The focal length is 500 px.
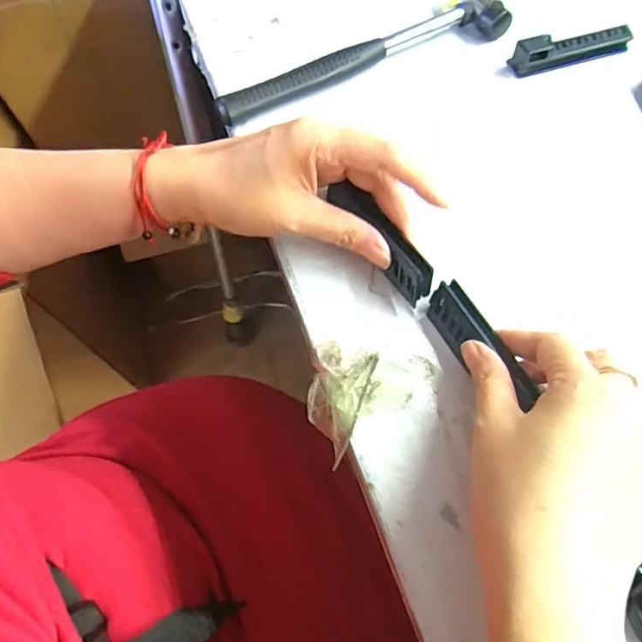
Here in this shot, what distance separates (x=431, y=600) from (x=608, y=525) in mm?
85

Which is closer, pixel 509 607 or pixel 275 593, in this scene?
pixel 509 607

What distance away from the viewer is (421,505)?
240 millimetres

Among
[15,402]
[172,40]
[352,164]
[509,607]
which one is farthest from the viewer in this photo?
[15,402]

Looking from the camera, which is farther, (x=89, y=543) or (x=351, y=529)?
(x=351, y=529)

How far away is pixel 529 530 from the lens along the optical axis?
173 millimetres

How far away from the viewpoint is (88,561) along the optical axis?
1.049 ft

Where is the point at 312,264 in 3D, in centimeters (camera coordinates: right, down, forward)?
(-0.5, -3.5, 30.9)

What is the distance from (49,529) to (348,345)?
222mm

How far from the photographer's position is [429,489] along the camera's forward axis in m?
0.243

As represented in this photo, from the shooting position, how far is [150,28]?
64.6 cm

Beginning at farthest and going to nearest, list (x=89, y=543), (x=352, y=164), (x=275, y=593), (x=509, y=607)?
(x=275, y=593), (x=89, y=543), (x=352, y=164), (x=509, y=607)

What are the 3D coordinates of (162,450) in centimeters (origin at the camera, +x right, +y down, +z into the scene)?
(-13.3, 10.9, 42.4)

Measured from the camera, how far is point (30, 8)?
23.31 inches

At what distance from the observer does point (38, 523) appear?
0.316m

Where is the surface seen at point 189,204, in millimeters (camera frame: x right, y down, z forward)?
(-73, -65, 279)

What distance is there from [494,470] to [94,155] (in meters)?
0.278

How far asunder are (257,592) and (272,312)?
2.548 feet

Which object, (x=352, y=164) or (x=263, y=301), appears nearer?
(x=352, y=164)

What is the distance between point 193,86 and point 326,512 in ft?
1.525

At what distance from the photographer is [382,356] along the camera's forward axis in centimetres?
27.2

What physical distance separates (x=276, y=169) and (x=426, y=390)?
5.57 inches

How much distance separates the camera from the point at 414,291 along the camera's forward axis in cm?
27.5
